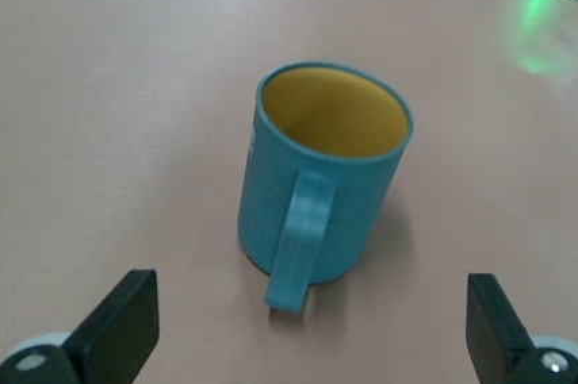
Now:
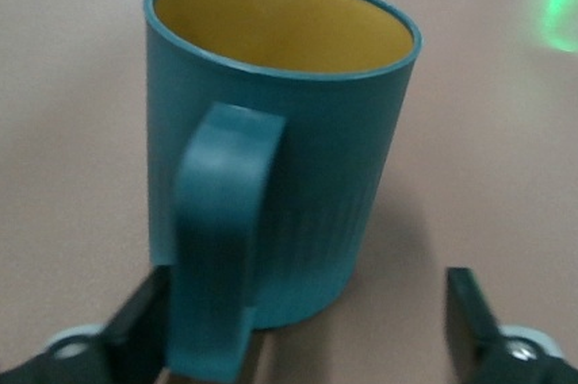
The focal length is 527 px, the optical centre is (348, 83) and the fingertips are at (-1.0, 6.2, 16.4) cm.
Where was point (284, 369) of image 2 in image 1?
[322, 306]
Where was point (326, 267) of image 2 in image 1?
[348, 251]
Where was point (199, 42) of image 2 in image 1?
[286, 128]
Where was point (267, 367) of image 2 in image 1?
[312, 304]
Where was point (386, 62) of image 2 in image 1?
[392, 145]
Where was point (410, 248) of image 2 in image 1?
[398, 235]
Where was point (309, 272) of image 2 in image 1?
[338, 254]
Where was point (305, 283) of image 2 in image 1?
[335, 259]
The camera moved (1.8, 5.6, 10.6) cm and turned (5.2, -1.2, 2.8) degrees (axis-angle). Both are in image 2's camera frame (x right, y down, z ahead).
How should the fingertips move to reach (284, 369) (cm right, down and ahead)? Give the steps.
In image 1: (322, 306)
Lens distortion: small
Corrected for the turn = (322, 306) rotated by (-5.2, 1.2, -2.8) degrees = (345, 365)
Parallax in x = 345 - 284 = 61 px
Pixels from centre = 345 - 348 = -3 px
Depth = (focal length · move right - pixels from centre · move ahead) / parallax = (527 · 1.8 - (-3) · 10.6) / 61 = (948.6 - (-31.8)) / 61 = 980.4 / 61 = 16.1 cm
Right of the camera = (x - centre x) · depth / focal length = (284 - 348) · 16.1 / 527 = -2.0 cm
Down from the camera = (y - centre y) · depth / focal length = (369 - 83) · 16.1 / 527 = 8.7 cm
Offset = (right, down, depth) - fingertips = (-2.0, 8.7, 16.1) - (-1.0, 6.2, 16.4) = (-1.0, 2.5, -0.3) cm
Between the fingers? no
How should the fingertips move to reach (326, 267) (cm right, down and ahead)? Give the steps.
In image 1: (348, 251)
Lens distortion: small
Corrected for the turn = (348, 251) rotated by (-5.2, 1.2, -2.8) degrees = (369, 305)
Parallax in x = 369 - 326 = 43 px
Pixels from centre = 369 - 348 = 21 px
Depth = (focal length · move right - pixels from centre · move ahead) / parallax = (527 · 1.8 - 21 · 10.6) / 43 = (948.6 - 222.6) / 43 = 726 / 43 = 16.9 cm
Right of the camera = (x - centre x) · depth / focal length = (326 - 348) · 16.9 / 527 = -0.7 cm
Down from the camera = (y - centre y) · depth / focal length = (267 - 83) · 16.9 / 527 = 5.9 cm
Offset = (right, down, depth) - fingertips = (-0.7, 5.9, 16.9) - (-1.0, 6.2, 16.4) = (0.3, -0.3, 0.5) cm
Between the fingers? maybe
